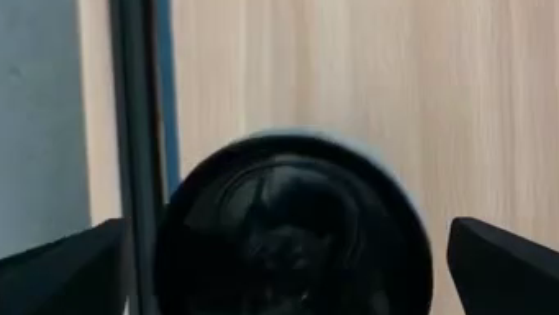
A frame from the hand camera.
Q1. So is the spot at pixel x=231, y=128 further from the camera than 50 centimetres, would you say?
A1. no

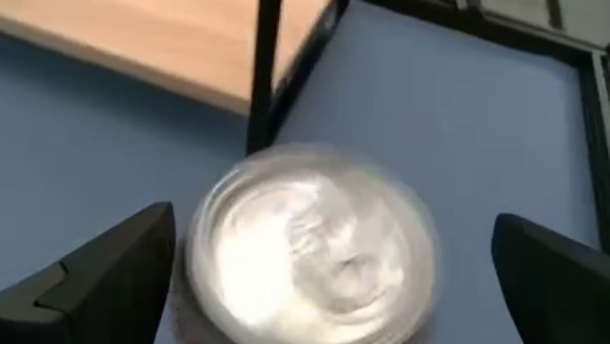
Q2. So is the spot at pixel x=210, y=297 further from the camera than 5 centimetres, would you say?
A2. yes

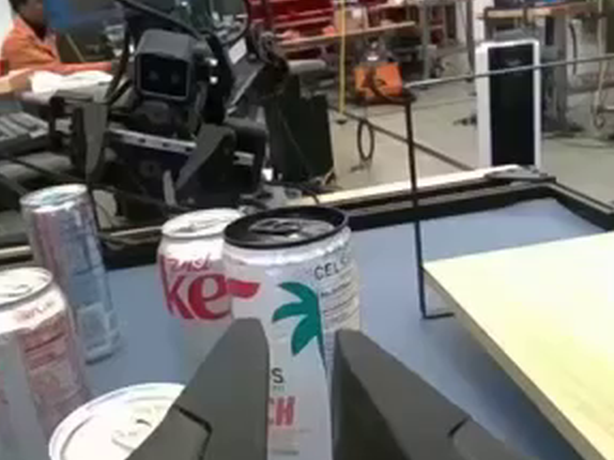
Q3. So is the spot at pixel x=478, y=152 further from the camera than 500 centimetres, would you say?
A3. no

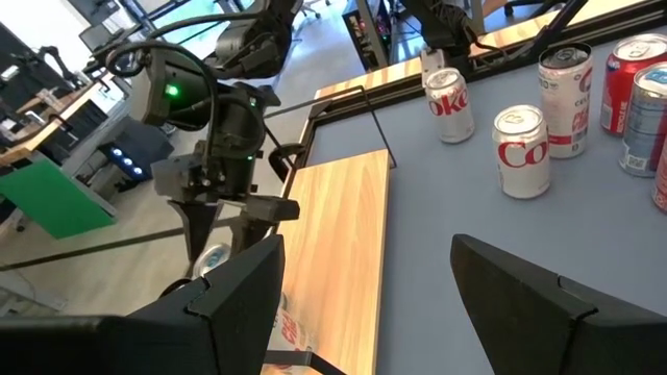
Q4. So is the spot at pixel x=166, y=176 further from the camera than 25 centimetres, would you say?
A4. yes

